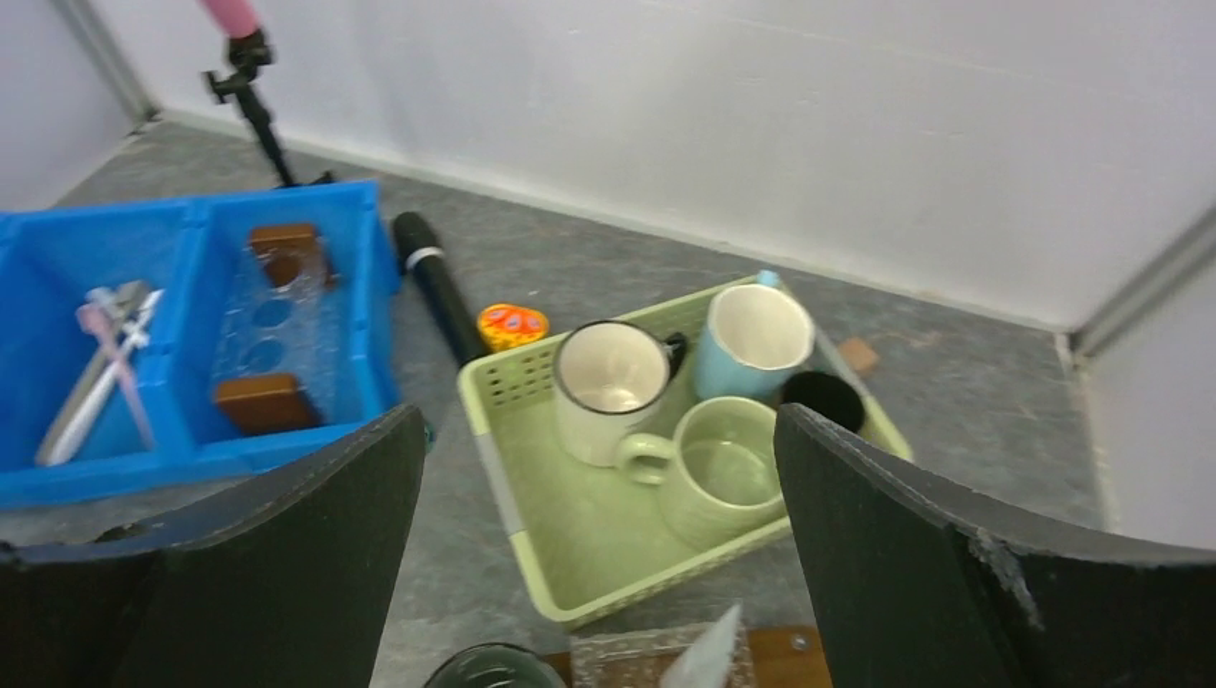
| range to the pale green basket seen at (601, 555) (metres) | 0.48 |
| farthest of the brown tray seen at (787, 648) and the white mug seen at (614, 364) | white mug |
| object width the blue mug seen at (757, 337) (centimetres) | 9 |
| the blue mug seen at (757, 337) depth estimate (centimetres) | 50 |
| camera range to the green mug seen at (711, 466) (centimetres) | 53 |
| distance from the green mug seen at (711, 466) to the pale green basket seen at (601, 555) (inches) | 5 |
